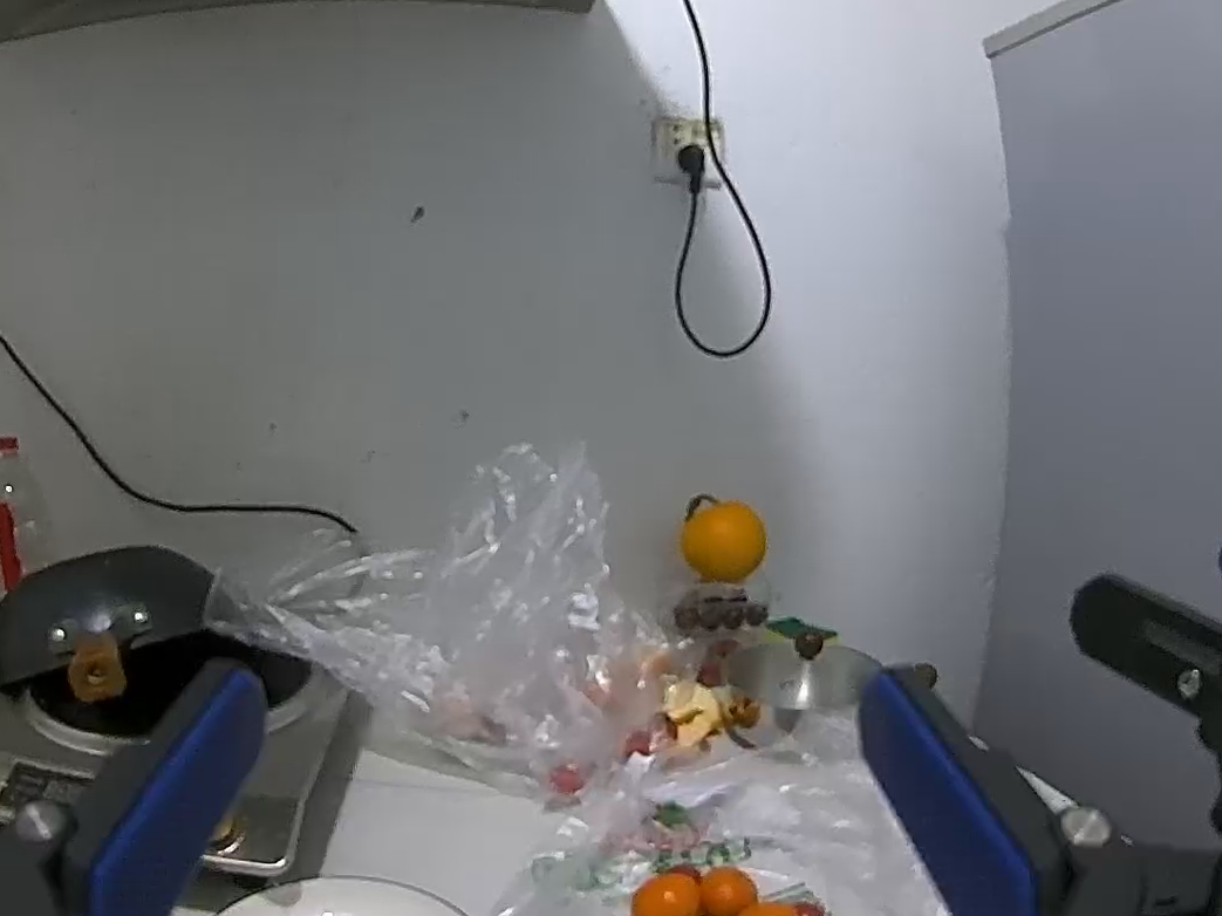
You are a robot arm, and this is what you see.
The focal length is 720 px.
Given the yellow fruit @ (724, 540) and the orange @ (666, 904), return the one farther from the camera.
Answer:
the yellow fruit
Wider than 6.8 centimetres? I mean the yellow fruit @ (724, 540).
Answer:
yep
